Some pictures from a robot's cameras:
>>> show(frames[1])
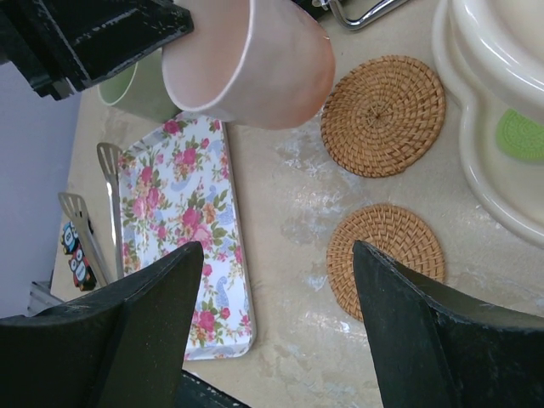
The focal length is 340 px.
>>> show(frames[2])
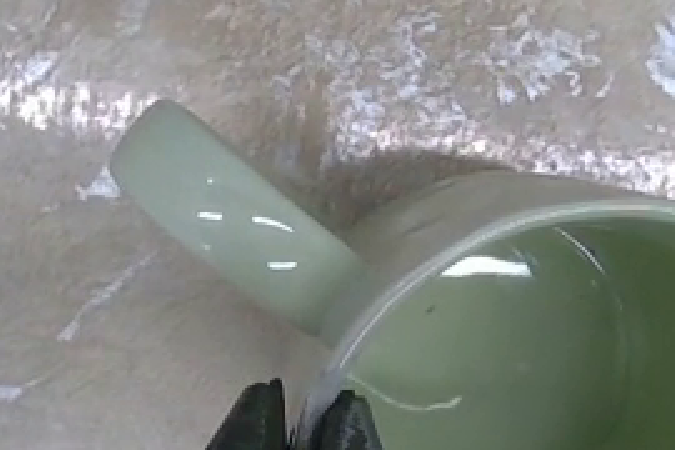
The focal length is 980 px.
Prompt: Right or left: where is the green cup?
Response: right

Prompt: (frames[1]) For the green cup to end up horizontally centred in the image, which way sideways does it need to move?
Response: right

